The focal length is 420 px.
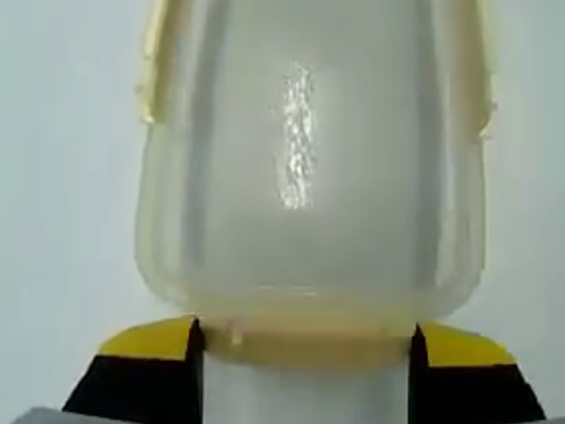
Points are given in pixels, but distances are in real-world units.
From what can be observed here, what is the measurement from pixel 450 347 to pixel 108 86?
0.613 ft

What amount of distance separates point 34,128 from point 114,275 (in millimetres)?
89

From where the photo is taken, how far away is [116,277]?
18.7cm

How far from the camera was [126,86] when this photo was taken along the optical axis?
0.19 m

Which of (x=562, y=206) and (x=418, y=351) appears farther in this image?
(x=562, y=206)

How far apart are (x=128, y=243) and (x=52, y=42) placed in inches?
4.74

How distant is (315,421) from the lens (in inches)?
6.98

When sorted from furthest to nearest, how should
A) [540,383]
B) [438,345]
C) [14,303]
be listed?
[14,303]
[540,383]
[438,345]

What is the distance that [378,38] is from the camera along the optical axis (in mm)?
168

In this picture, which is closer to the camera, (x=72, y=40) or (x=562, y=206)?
(x=562, y=206)

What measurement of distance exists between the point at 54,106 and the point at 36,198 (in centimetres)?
4.9

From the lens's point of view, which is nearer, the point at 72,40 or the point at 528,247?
the point at 528,247

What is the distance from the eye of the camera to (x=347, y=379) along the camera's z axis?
0.18 meters

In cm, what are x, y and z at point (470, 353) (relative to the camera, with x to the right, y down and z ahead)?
(4.4, 3.6, 9.1)

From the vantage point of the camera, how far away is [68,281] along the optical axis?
0.620 ft

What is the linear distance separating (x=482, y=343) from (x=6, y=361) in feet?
0.76

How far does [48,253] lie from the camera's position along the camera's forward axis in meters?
0.19

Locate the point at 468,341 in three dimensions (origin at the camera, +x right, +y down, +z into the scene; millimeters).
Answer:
(46, 35, 97)

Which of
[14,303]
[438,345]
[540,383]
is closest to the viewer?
[438,345]

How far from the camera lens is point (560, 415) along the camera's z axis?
16.7cm

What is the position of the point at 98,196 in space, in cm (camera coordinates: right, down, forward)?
(-8.8, -0.5, 19.0)

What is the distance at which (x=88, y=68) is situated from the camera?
19.4 centimetres
